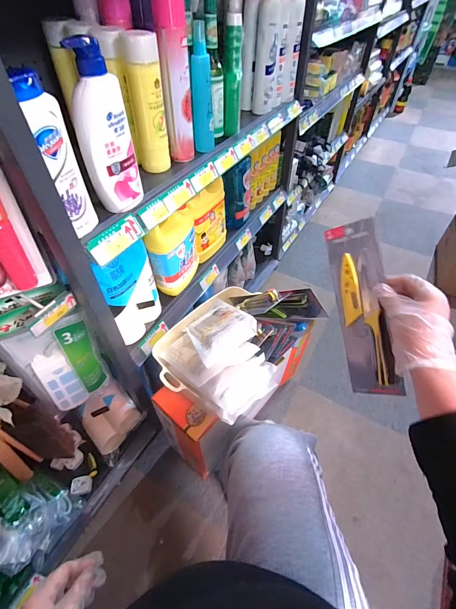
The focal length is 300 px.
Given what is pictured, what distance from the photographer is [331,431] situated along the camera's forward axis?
3.213ft

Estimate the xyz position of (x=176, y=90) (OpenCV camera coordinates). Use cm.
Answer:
(-9.3, -38.7, 55.1)

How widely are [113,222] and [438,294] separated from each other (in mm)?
484

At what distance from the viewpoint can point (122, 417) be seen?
0.799m

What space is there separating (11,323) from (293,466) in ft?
1.718

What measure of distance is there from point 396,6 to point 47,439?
255.1 cm

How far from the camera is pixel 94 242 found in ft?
1.519

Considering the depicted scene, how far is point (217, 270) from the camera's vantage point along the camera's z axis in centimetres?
88.1

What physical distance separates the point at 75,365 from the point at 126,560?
1.728 feet

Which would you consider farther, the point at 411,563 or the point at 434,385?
the point at 411,563

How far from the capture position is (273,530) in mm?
417

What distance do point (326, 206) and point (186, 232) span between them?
4.475 feet

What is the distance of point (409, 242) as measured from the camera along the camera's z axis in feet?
5.330

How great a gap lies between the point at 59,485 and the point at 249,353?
68.2cm

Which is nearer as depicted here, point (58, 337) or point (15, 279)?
point (15, 279)

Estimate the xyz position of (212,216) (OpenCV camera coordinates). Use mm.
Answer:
(-42, -235, 813)

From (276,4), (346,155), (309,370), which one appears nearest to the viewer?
(276,4)

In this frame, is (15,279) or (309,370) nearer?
(15,279)

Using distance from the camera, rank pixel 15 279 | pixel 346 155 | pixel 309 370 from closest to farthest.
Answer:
pixel 15 279 → pixel 309 370 → pixel 346 155

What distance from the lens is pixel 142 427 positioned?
90.2 cm

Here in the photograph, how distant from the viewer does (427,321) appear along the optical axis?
37.1cm

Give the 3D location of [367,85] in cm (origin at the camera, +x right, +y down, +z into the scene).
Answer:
(78.8, -123.7, 171.6)

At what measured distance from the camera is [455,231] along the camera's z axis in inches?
53.12
